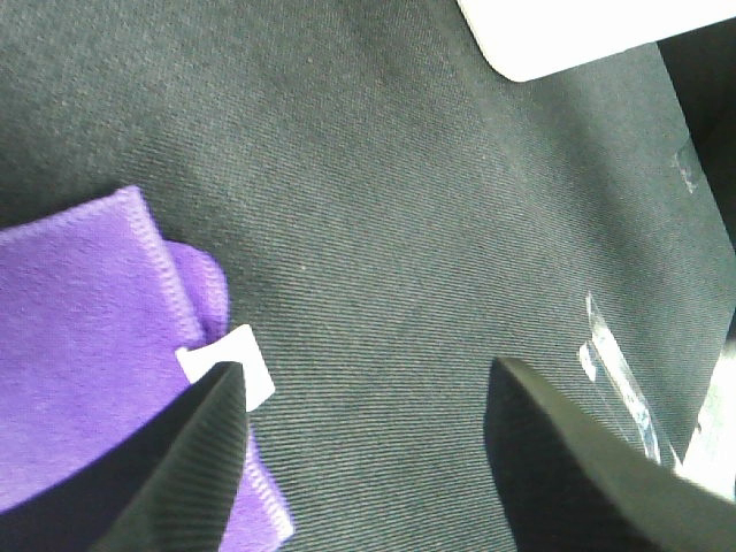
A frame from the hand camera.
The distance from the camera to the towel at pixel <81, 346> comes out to 17.4cm.
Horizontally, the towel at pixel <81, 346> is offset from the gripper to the left.
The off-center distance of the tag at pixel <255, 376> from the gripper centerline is 4.0cm to the left.
